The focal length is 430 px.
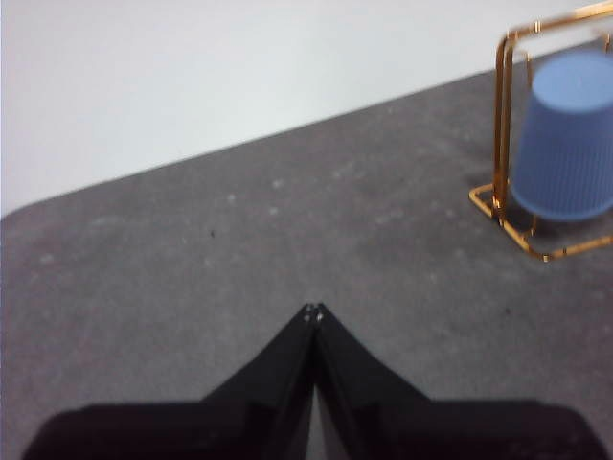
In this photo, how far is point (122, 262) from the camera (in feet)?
1.63

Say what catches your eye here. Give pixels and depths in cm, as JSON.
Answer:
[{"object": "cup rack", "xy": [501, 114], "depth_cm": 35.9}]

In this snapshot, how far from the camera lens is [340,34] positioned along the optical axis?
27.08 inches

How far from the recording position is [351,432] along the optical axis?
2.97 inches

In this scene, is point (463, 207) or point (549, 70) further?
point (463, 207)

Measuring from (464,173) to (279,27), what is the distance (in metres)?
0.37

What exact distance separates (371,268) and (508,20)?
598 mm

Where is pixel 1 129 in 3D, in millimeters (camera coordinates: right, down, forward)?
(-458, -148, 639)

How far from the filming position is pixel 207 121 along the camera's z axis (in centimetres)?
70.7

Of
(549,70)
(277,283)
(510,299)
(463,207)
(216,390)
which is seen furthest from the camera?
(463,207)

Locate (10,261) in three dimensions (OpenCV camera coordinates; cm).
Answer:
(-38.7, 3.9, 55.7)

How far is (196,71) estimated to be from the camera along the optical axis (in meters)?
0.66

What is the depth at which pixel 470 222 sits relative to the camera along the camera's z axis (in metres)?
0.42

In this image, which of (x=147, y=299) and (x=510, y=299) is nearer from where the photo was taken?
(x=510, y=299)

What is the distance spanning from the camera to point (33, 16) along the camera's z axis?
576 millimetres

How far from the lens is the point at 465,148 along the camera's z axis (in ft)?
1.81

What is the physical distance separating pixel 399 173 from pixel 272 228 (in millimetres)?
172

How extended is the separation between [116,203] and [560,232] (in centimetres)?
56.7
